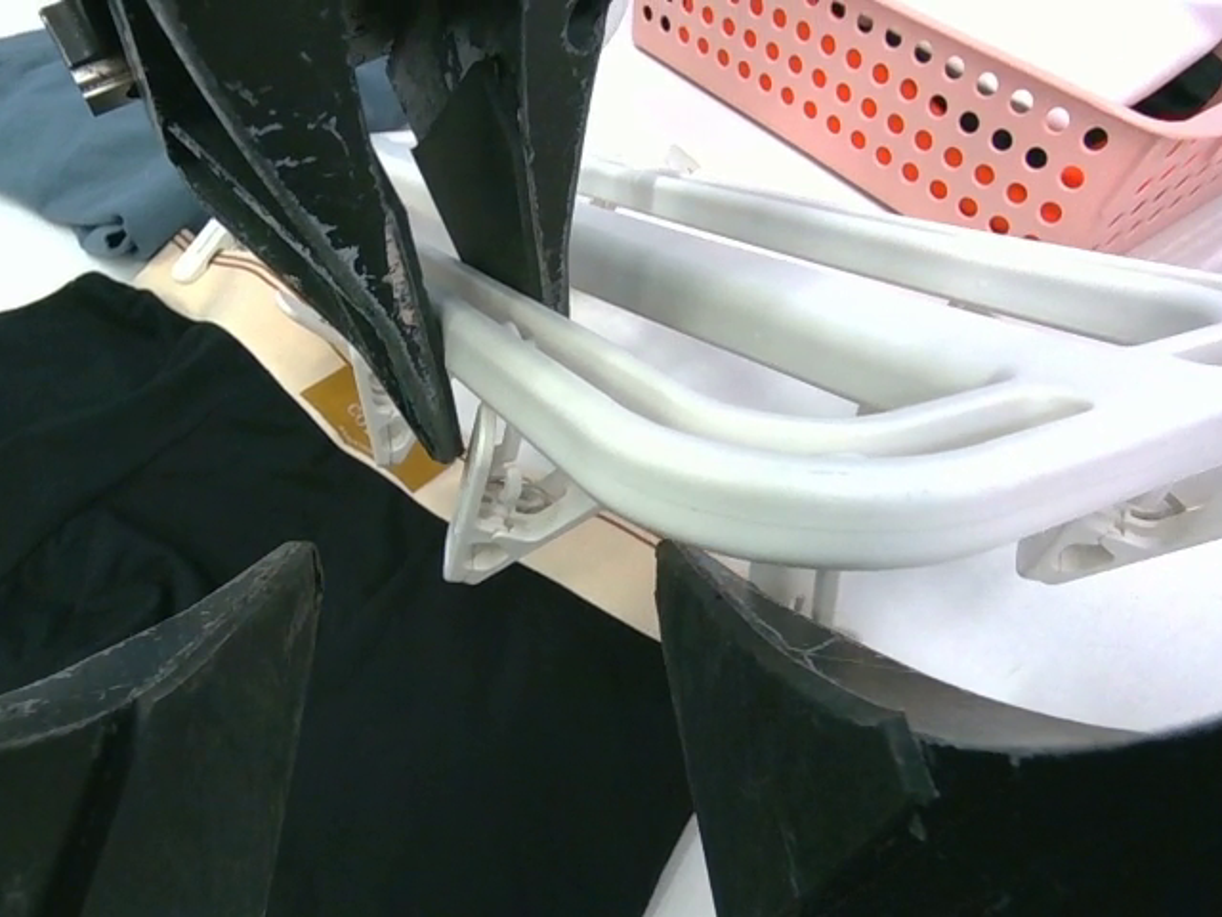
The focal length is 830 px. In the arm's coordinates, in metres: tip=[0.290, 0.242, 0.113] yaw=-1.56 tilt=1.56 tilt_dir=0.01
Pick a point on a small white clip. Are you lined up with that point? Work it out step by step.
Small white clip: at (516, 514)
Spot straight below the gripper: (481, 744)
Offset right in the image ≈ 0.006 m
Offset up in the image ≈ 0.024 m
Image right, in the arm's axes = (cos(yaw), sin(yaw)) = (cos(-1.56), sin(-1.56)) = (0.011, -1.000)
Image up, in the arm's axes = (-sin(yaw), cos(yaw)) = (1.000, 0.011)
Move = offset right * image right + offset up * image up = 0.006 * (0.011, -1.000) + 0.024 * (1.000, 0.011) = (0.024, -0.006) m
Goal = tip + move = (0.290, 0.242) + (0.024, -0.006) = (0.314, 0.236) m
Distance to move = sqrt(0.024^2 + (-0.006)^2) = 0.025 m
Lined up (within 0.02 m)? 0.025 >= 0.02, so no
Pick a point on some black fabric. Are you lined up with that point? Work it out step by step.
Black fabric: at (42, 467)
Spot straight below the gripper: (481, 744)
Offset right in the image ≈ -0.154 m
Offset up in the image ≈ 0.095 m
Image right, in the arm's axes = (cos(yaw), sin(yaw)) = (cos(-1.56), sin(-1.56)) = (0.011, -1.000)
Image up, in the arm's axes = (-sin(yaw), cos(yaw)) = (1.000, 0.011)
Move = offset right * image right + offset up * image up = -0.154 * (0.011, -1.000) + 0.095 * (1.000, 0.011) = (0.093, 0.155) m
Goal = tip + move = (0.290, 0.242) + (0.093, 0.155) = (0.383, 0.397) m
Distance to move = sqrt(0.093^2 + 0.155^2) = 0.181 m
Lined up (within 0.02 m)? 0.181 >= 0.02, so no
